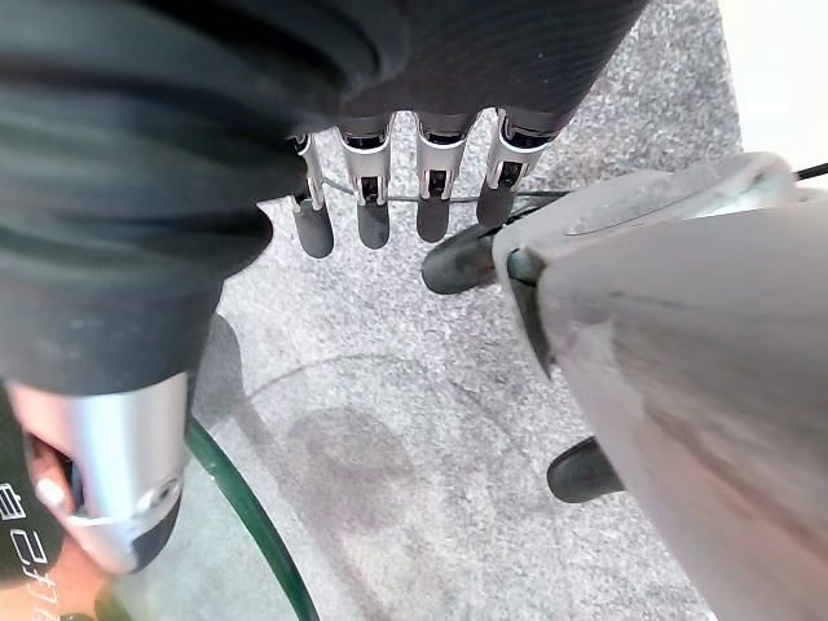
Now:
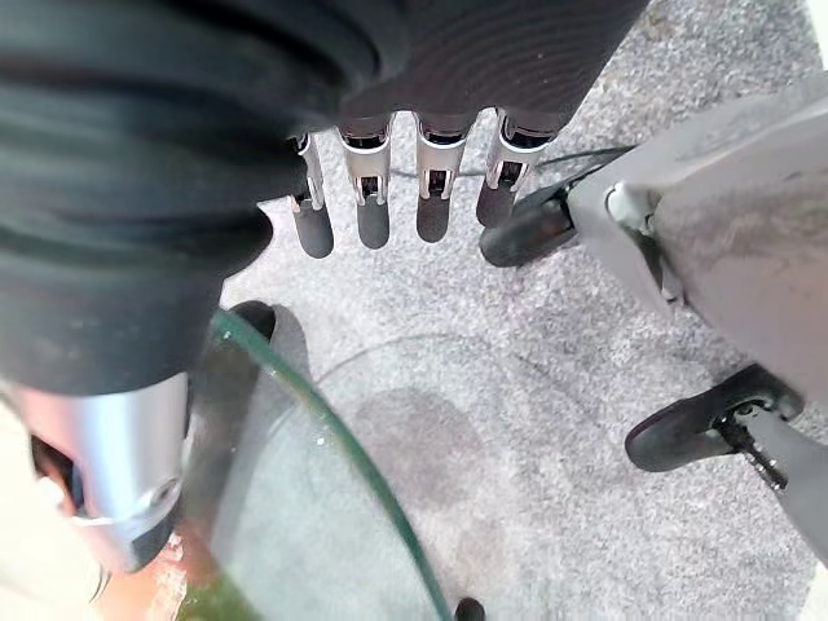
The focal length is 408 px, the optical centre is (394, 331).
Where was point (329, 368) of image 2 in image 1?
[263, 382]
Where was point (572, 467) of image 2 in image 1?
[497, 494]
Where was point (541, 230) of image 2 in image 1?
[475, 264]
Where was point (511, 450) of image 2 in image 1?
[441, 475]
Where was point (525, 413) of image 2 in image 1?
[456, 439]
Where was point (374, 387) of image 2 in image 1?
[309, 405]
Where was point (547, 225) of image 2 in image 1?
[483, 259]
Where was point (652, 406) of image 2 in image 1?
[573, 438]
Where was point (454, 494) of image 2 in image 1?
[383, 518]
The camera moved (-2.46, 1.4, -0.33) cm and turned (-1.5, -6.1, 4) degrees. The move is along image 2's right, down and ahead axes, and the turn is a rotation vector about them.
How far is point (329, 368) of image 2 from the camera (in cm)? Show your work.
Match in image 1: (263, 382)
Lens distortion: small
Without the rotation = (263, 382) rotated by (1.5, 6.1, -4) degrees = (313, 377)
Disparity in x = 313 - 329 = -16 px
Pixels from centre = 313 - 394 = -81 px
Depth = (focal length * move right - pixels from centre * move ahead) / disparity = (408 * (-2.46) - (-81) * (-0.33)) / (-16) = (-1003.68 - 26.73) / (-16) = -1030.41 / (-16) = 64.4 cm
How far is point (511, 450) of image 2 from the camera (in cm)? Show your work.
Match in image 1: (441, 475)
Lens distortion: small
Without the rotation = (441, 475) rotated by (1.5, 6.1, -4) degrees = (495, 461)
Disparity in x = 495 - 511 = -16 px
Pixels from centre = 495 - 394 = 101 px
Depth = (focal length * move right - pixels from centre * move ahead) / disparity = (408 * (-2.46) - 101 * (-0.33)) / (-16) = (-1003.68 - (-33.33)) / (-16) = -970.35 / (-16) = 60.6 cm
